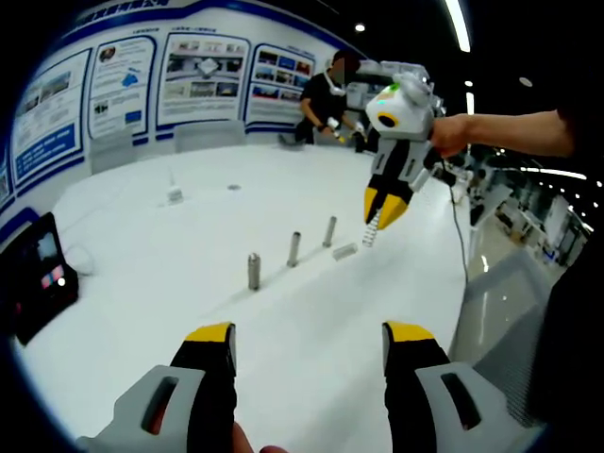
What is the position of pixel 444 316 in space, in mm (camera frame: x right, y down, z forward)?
(228, 139, 248)

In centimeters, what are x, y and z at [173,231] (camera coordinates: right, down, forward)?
(-24.7, 0.0, 31.6)

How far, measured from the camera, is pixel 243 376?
0.154 m

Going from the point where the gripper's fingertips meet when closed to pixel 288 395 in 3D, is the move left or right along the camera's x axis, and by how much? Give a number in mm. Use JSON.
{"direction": "left", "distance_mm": 20}

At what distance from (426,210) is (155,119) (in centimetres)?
220.3

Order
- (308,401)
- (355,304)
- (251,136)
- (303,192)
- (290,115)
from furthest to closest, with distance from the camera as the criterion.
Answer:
(290,115), (251,136), (303,192), (355,304), (308,401)

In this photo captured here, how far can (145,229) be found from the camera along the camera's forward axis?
0.991 ft

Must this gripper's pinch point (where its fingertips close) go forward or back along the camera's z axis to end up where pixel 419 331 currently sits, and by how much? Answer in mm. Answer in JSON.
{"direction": "back", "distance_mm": 34}

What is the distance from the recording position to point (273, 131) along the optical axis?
2339 millimetres

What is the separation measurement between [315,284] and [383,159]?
0.200 m

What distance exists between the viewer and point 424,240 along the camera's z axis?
0.450m

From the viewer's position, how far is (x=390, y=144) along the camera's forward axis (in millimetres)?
238

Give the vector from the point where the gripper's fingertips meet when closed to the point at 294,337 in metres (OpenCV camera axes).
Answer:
(-0.015, 0.061, 0.089)

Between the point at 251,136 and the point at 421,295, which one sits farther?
the point at 251,136

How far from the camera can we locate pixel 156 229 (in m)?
0.310

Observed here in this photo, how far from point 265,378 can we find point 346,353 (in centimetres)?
9.4

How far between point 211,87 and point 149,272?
2.112 m

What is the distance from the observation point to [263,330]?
0.205 meters

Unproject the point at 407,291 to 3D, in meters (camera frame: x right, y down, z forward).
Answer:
(0.169, 0.099, 0.291)

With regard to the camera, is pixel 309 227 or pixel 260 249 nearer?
pixel 260 249

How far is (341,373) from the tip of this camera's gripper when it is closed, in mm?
114

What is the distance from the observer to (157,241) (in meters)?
0.287

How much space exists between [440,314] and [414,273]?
3.97 inches

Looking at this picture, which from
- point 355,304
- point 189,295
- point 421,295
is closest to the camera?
point 189,295

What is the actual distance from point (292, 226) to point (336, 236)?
9.1 centimetres

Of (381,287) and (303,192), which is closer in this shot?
(381,287)

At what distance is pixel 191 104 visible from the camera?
1452 mm
